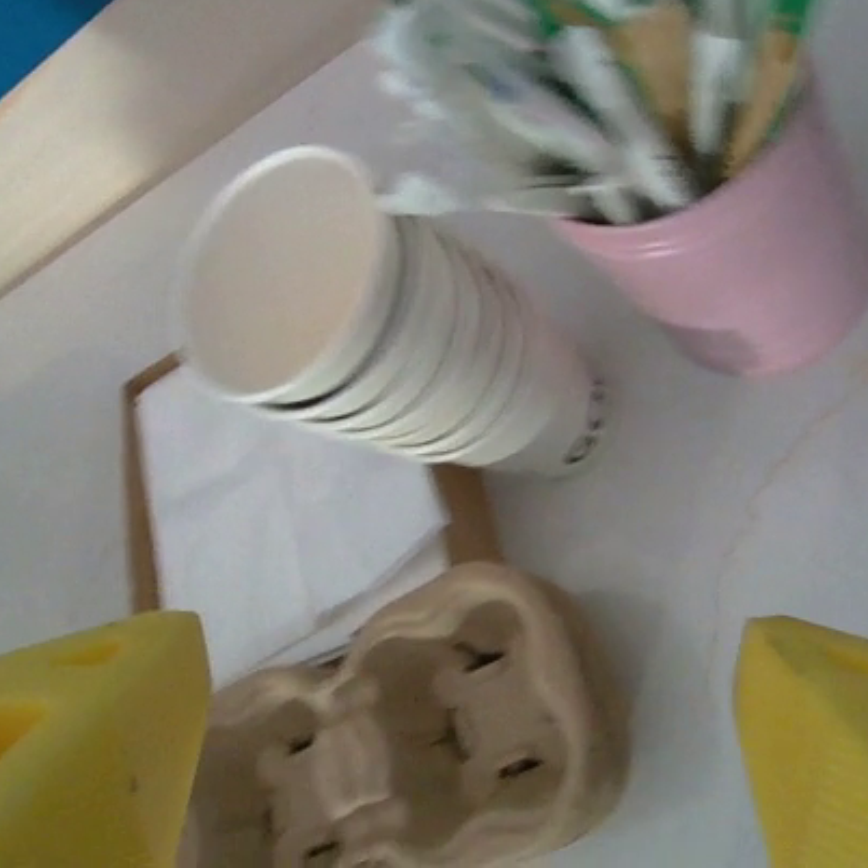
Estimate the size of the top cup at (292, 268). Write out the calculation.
Actual size ≈ 8.6 cm
Edge pixels: (229, 396), (349, 156)
Size in the image = √((349 - 229)² + (396 - 156)²) = 268 px
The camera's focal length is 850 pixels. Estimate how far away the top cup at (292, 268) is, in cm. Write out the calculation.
Distance = focal length · actual size / size in the image = 850 · 8.6 / 268 = 27.3 cm
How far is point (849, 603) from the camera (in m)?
0.341
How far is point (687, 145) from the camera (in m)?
0.243
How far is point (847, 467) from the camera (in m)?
0.357
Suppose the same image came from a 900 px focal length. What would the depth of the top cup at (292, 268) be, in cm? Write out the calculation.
Distance = focal length · actual size / size in the image = 900 · 8.6 / 268 = 28.9 cm
